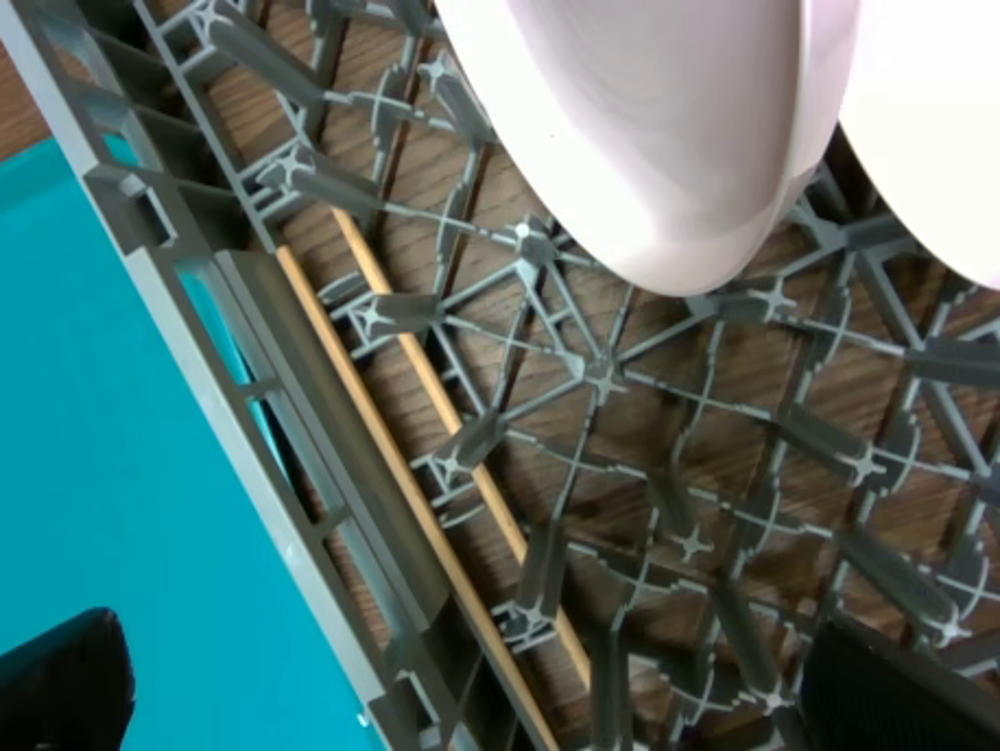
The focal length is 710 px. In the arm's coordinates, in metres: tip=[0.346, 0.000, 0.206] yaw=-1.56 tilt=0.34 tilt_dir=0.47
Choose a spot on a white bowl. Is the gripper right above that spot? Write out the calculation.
White bowl: pixel (647, 132)
Spot straight below the gripper: (545, 413)
Error right in the image: about 0.033 m
Error up in the image: about 0.097 m
Image right, in the arm's axes = (cos(yaw), sin(yaw)) = (cos(-1.56), sin(-1.56)) = (0.011, -1.000)
Image up, in the arm's axes = (-sin(yaw), cos(yaw)) = (1.000, 0.011)
Move = error right * image right + error up * image up = 0.033 * (0.011, -1.000) + 0.097 * (1.000, 0.011) = (0.097, -0.032) m
New position = tip + move = (0.346, 0.000) + (0.097, -0.032) = (0.443, -0.032) m
Distance to move = sqrt(0.097^2 + (-0.032)^2) = 0.102 m
Lined up (within 0.02 m)? 0.102 >= 0.02, so no
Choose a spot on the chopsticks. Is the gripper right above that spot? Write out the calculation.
Chopsticks: pixel (407, 483)
Spot straight below the gripper: (545, 413)
Error right in the image: about -0.056 m
Error up in the image: about -0.028 m
Image right, in the arm's axes = (cos(yaw), sin(yaw)) = (cos(-1.56), sin(-1.56)) = (0.011, -1.000)
Image up, in the arm's axes = (-sin(yaw), cos(yaw)) = (1.000, 0.011)
Move = error right * image right + error up * image up = -0.056 * (0.011, -1.000) + (-0.028) * (1.000, 0.011) = (-0.029, 0.056) m
New position = tip + move = (0.346, 0.000) + (-0.029, 0.056) = (0.317, 0.056) m
Distance to move = sqrt((-0.029)^2 + 0.056^2) = 0.063 m
Lined up (within 0.02 m)? 0.063 >= 0.02, so no
